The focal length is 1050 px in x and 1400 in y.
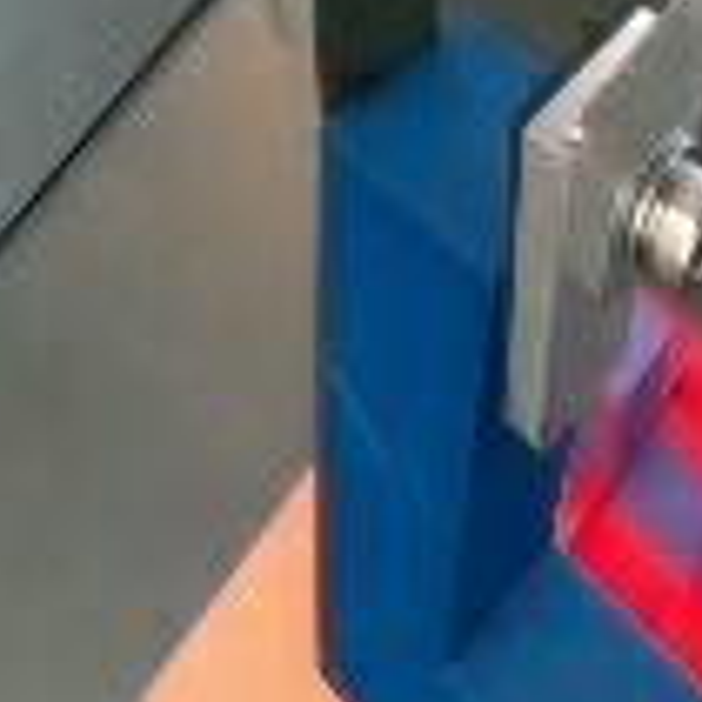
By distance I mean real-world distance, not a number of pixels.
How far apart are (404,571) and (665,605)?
0.841 feet

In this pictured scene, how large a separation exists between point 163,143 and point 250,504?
165mm

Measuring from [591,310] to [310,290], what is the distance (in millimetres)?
396

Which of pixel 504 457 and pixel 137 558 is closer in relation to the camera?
pixel 504 457

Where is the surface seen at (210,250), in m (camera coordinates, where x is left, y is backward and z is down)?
(0.070, -0.533, -0.036)

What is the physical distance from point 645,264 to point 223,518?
385mm

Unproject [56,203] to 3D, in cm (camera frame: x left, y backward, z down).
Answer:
(15.2, -55.8, -5.6)

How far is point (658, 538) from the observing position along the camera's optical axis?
399 mm

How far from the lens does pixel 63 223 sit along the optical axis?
553mm

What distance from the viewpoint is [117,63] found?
57.2 centimetres

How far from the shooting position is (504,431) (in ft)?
0.48

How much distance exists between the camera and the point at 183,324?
0.52 m

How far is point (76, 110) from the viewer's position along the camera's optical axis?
1.854 ft

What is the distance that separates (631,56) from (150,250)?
1.466ft

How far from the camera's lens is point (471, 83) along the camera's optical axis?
0.14 meters

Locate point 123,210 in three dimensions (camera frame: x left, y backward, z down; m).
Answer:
(0.116, -0.550, -0.053)

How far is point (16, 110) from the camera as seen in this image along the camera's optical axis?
21.76 inches

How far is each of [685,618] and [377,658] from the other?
0.779 feet

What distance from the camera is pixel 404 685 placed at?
0.582 ft
